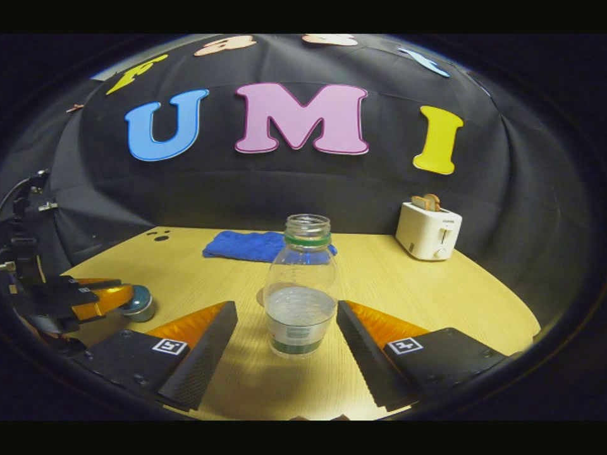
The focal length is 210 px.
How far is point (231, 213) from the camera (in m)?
0.725
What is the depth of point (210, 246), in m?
0.583
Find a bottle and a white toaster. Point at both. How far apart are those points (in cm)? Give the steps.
Bottle: pixel (301, 279), depth ≈ 16.5 cm
White toaster: pixel (427, 231), depth ≈ 47.2 cm
Difference across the image ≈ 39.8 cm
Depth difference = 47.2 - 16.5 = 30.7 cm
Distance = √(difference across the image² + depth difference²) = √(39.8² + 30.7²) = 50.3 cm
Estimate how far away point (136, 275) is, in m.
0.425
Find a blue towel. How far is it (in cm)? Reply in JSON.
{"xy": [248, 247], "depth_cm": 58.6}
